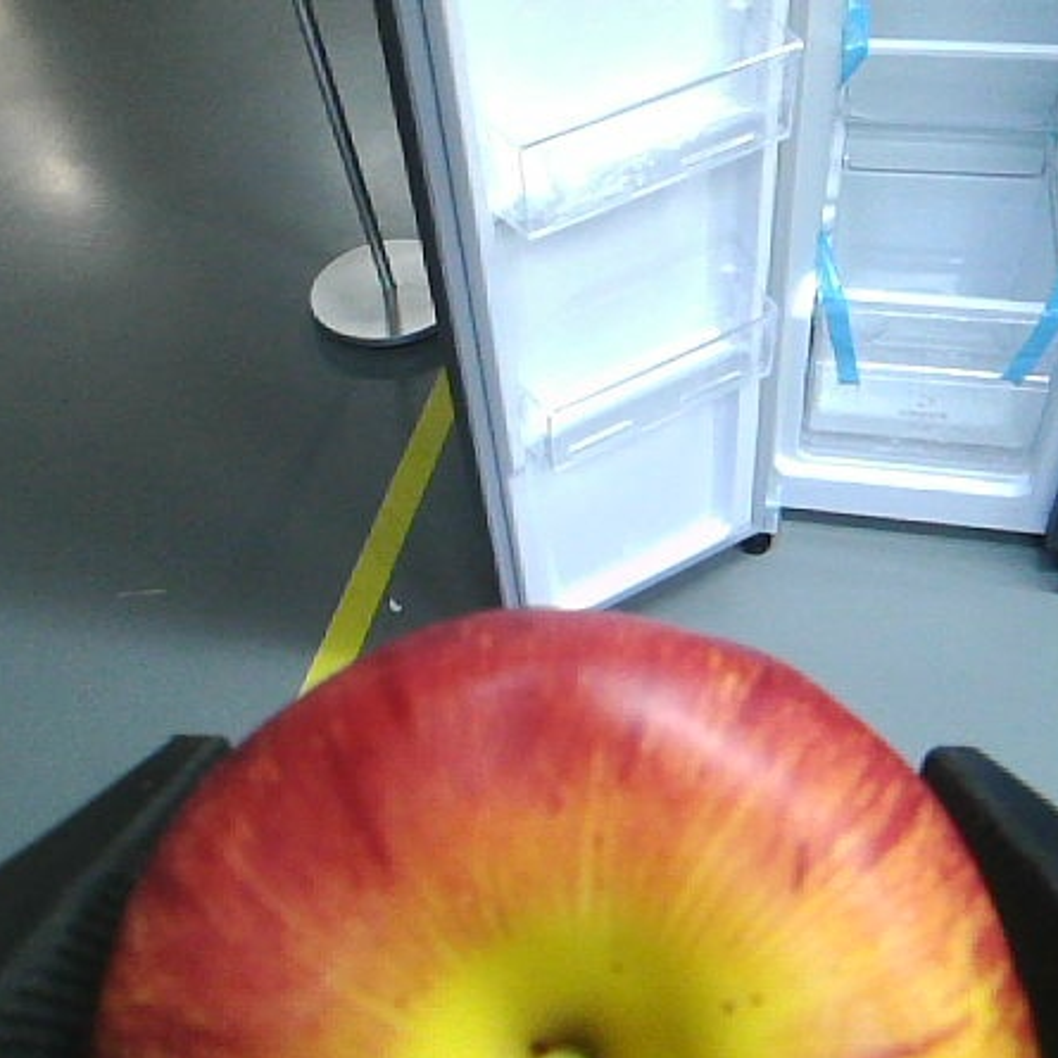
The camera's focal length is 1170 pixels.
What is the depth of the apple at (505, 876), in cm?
8.8
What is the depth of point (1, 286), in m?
2.141
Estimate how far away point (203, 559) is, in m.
1.655
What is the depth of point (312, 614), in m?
1.569
